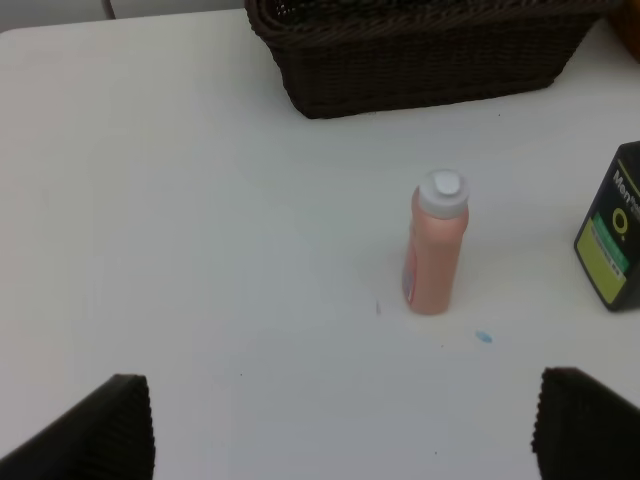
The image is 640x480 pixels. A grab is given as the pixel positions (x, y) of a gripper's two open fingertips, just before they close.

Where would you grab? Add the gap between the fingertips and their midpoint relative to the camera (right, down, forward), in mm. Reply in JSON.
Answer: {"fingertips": [[392, 216], [485, 229]], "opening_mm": 56, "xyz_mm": [68, -13, 366]}

